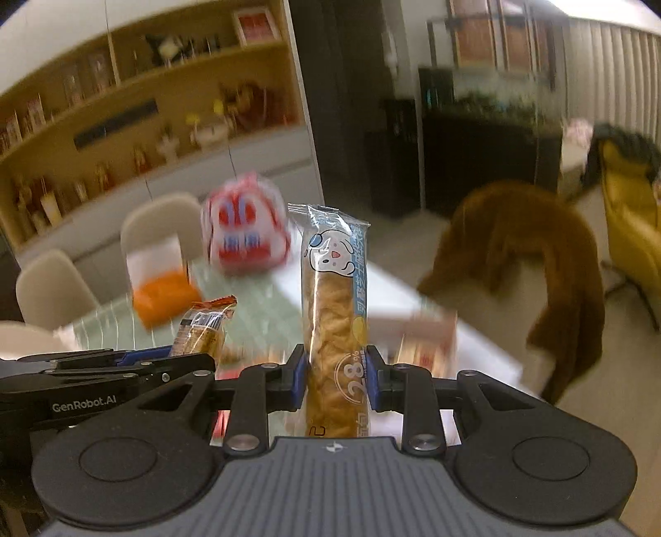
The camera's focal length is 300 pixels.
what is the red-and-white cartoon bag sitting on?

the table

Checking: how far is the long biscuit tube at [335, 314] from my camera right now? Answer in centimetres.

13.2 cm

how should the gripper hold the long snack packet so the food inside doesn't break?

gently, with a light squeeze

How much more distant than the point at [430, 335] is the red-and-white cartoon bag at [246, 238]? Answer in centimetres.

21.6 cm

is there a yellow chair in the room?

yes, on the right

